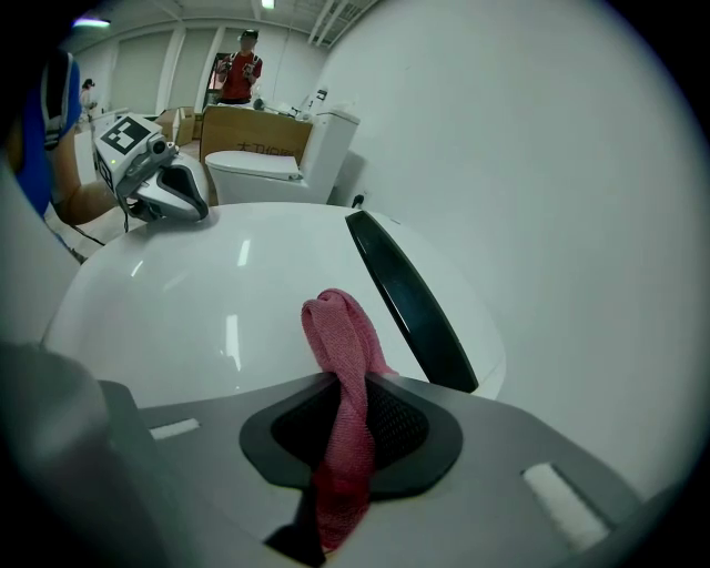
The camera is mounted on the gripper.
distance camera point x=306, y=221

0.246 m

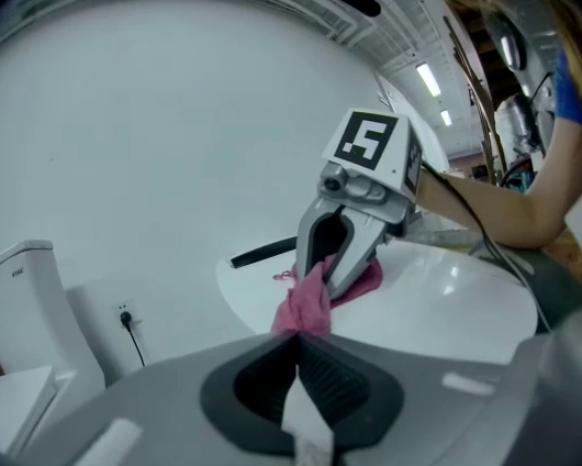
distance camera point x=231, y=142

0.642 m

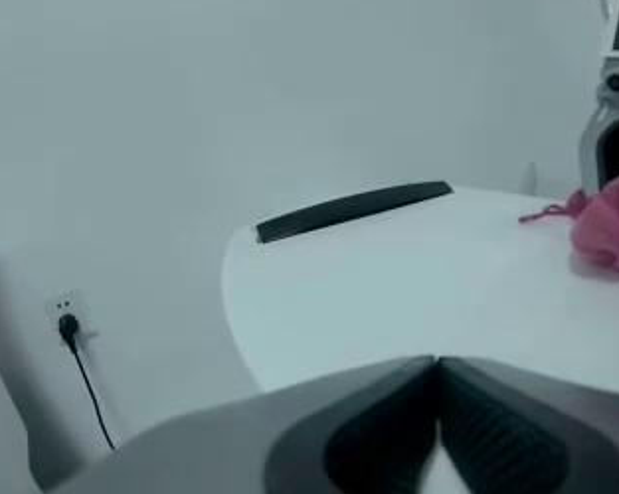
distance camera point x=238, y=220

0.609 m

